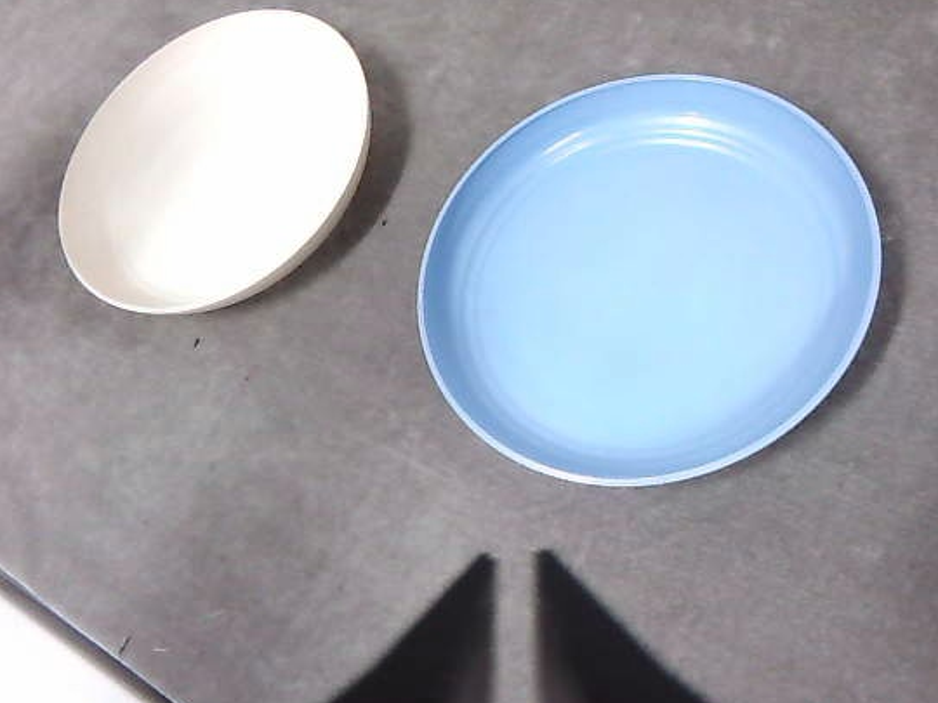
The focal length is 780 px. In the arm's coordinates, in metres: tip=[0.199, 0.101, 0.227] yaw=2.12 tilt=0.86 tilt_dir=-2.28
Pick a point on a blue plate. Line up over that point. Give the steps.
Blue plate: at (653, 280)
Where the gripper would land: (689, 687)
Offset right in the image: about 0.000 m
Offset up in the image: about 0.173 m
Image right, in the arm's axes = (cos(yaw), sin(yaw)) = (cos(2.12), sin(2.12)) = (-0.522, 0.853)
Image up, in the arm's axes = (-sin(yaw), cos(yaw)) = (-0.853, -0.522)
Move = offset right * image right + offset up * image up = 0.000 * (-0.522, 0.853) + 0.173 * (-0.853, -0.522) = (-0.148, -0.090) m
New position = tip + move = (0.199, 0.101) + (-0.148, -0.090) = (0.051, 0.011) m
Length of the move = sqrt((-0.148)^2 + (-0.090)^2) = 0.173 m
Lined up before moving (within 0.02 m)? 0.173 >= 0.02, so no
